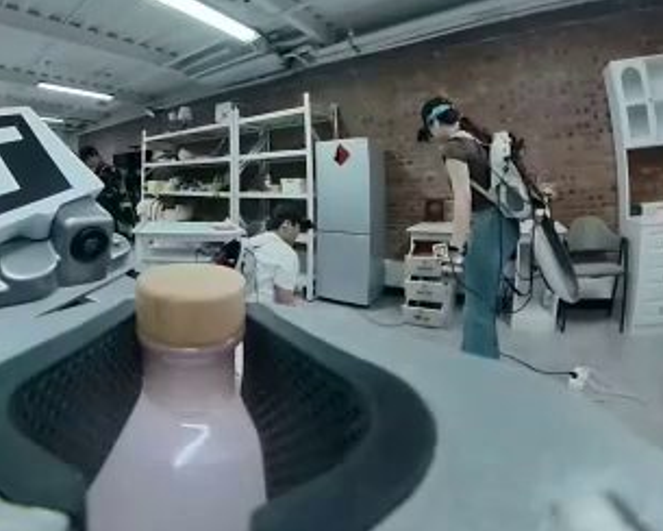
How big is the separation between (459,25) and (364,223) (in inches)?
77.68

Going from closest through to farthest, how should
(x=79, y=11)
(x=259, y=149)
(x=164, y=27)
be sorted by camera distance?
(x=79, y=11), (x=164, y=27), (x=259, y=149)

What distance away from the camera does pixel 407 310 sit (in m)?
2.81

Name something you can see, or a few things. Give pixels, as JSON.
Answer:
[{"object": "bottle", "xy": [172, 466]}]

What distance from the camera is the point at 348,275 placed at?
3.14m

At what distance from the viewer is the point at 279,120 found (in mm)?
3375

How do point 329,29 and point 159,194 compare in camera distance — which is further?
point 159,194

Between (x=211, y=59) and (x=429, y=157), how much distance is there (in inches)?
105.05

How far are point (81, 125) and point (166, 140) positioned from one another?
2.17 m

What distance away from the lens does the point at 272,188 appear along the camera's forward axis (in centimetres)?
338.5

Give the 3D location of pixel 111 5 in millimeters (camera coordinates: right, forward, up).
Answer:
(-1877, 1865, 2302)

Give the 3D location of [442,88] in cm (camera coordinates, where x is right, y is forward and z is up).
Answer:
(116.6, 298.2, 157.2)

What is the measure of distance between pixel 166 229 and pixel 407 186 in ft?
7.61

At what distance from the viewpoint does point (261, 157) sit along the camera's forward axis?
10.929 ft

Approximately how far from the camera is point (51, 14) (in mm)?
1701

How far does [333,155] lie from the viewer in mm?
2957

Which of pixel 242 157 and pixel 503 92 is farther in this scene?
pixel 242 157

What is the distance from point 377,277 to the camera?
3.33 metres
